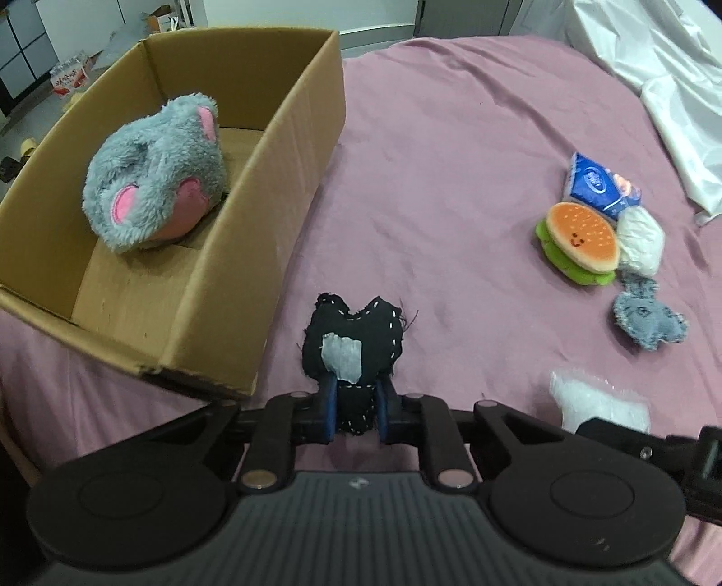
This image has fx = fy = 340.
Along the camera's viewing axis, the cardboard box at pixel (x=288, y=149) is 131 mm out.
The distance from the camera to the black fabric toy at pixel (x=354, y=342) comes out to 143 mm.
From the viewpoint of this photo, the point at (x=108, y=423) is 149 mm away.
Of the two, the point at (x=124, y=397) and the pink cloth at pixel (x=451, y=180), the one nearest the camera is the point at (x=124, y=397).
